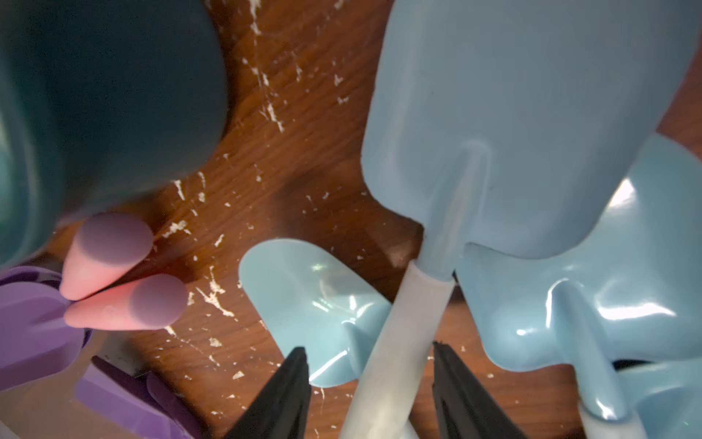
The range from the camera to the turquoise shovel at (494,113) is 7 cm.
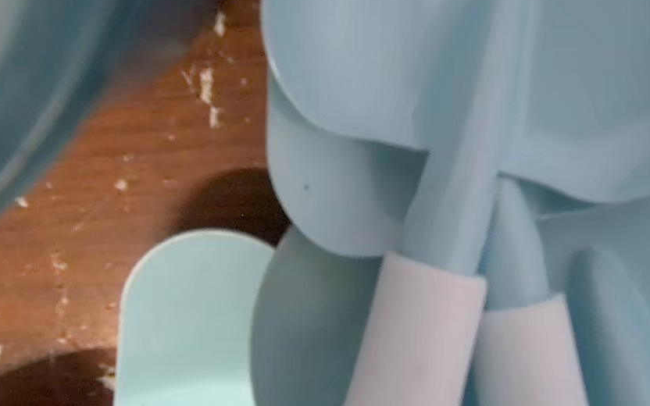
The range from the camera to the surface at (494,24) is 9 cm.
